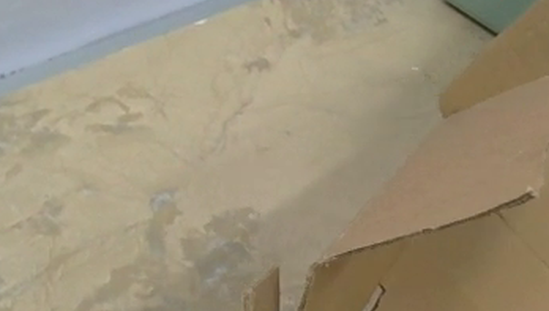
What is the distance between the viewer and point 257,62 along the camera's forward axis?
1.832 ft

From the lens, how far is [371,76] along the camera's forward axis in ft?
1.86

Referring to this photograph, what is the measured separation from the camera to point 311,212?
45.8 centimetres

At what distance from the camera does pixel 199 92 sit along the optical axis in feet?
1.72

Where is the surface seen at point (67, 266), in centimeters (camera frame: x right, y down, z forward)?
(-12.3, 6.6, 40.1)

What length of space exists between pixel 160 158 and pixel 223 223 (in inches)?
2.72

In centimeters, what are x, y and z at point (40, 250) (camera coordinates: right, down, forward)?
(-14.0, 5.7, 40.6)

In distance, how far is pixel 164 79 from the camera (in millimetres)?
527

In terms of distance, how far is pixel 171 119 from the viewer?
1.638 ft

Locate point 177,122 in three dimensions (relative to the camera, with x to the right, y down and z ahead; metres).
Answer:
(-0.070, -0.023, 0.498)

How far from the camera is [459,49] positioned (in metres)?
0.61

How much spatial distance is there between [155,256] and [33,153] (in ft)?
0.38

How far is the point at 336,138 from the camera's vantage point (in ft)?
1.68

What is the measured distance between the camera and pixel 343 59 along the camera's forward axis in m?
0.58
